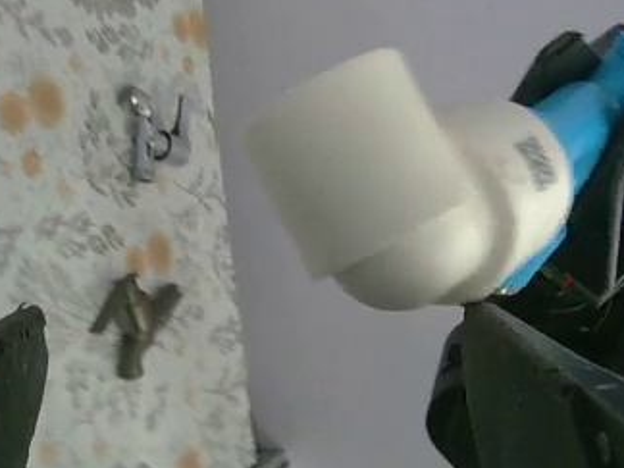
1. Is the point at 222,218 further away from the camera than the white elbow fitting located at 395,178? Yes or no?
yes
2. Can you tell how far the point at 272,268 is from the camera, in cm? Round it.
I'd estimate 87 centimetres.
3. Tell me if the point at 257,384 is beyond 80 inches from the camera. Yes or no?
no
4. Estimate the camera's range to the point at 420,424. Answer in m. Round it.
Approximately 0.83 metres.
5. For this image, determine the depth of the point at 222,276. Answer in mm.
794 millimetres, roughly.
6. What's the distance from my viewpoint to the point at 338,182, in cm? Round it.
Estimated at 13 centimetres.
